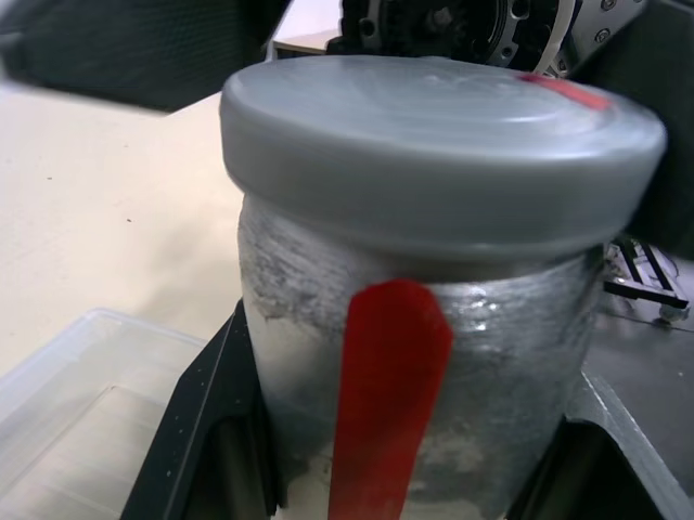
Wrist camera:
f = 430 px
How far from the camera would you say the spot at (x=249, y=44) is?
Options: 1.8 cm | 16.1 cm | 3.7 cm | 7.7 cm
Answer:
7.7 cm
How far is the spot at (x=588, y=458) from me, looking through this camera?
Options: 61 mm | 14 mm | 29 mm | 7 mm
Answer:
61 mm
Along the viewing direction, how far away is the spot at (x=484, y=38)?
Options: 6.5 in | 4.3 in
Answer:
4.3 in
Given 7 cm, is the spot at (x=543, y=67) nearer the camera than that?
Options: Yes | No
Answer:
No
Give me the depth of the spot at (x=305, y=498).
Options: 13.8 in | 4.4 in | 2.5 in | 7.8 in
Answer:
2.5 in
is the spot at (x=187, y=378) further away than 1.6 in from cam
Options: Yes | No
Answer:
Yes
